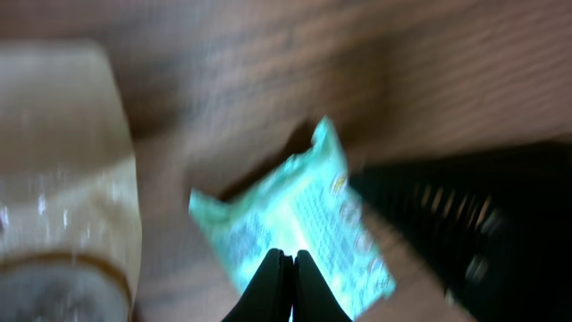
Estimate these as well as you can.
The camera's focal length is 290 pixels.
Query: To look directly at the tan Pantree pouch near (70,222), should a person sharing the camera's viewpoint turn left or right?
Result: Left.
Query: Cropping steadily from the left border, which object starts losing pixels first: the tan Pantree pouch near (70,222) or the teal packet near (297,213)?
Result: The tan Pantree pouch.
